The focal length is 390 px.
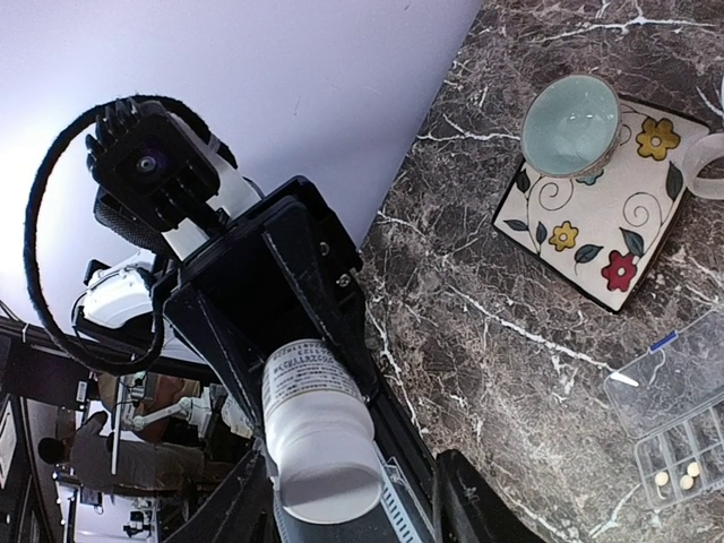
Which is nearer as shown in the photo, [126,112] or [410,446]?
[126,112]

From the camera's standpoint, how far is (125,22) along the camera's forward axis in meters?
0.462

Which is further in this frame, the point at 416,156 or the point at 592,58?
the point at 416,156

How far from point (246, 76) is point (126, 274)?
413 mm

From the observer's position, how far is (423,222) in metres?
0.604

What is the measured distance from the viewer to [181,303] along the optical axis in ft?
0.515

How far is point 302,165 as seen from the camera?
692 millimetres

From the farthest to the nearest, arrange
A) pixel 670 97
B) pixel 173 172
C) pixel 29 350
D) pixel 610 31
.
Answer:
1. pixel 29 350
2. pixel 610 31
3. pixel 670 97
4. pixel 173 172

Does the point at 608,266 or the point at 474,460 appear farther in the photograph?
the point at 474,460

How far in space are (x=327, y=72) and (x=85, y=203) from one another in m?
0.490

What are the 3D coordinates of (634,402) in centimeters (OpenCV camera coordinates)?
(25.3, 11.6, 27.0)

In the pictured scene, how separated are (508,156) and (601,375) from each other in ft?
1.000

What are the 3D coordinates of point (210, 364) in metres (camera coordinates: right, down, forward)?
(-0.054, 0.036, 0.140)

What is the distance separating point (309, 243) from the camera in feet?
0.502

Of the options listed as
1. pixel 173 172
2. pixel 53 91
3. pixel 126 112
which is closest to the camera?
pixel 126 112

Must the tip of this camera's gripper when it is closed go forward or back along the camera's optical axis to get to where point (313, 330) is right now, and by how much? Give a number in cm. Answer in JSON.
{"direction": "forward", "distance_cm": 9.4}

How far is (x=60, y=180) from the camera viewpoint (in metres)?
0.533

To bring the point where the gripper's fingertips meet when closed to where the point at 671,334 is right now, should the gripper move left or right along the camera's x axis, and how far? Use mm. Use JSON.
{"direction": "right", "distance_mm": 253}

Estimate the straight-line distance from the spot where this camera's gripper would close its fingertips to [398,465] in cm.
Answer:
46.9

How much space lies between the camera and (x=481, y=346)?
447mm

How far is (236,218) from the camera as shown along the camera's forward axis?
18.5 cm

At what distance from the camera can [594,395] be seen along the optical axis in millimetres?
307

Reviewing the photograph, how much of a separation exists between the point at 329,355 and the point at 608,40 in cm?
51.1

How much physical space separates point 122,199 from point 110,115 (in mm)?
32

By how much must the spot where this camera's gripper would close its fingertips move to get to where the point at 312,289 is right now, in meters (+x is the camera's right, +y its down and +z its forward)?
(-0.015, -0.046, 0.049)

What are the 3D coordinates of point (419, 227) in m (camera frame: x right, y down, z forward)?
(0.108, -0.071, 0.611)

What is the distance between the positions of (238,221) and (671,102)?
427 millimetres
